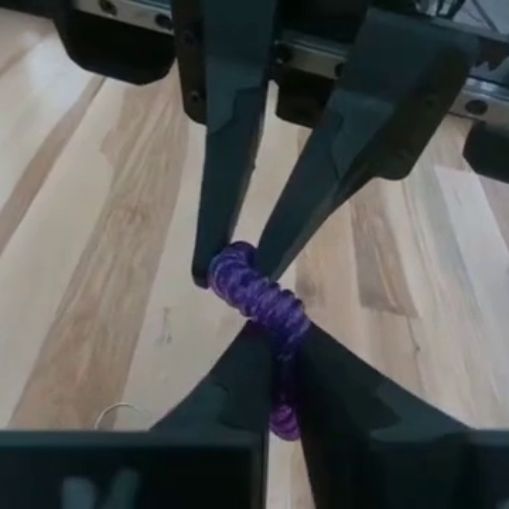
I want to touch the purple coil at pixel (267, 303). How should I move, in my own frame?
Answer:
left by 0.3 cm, up by 1.0 cm and back by 0.2 cm
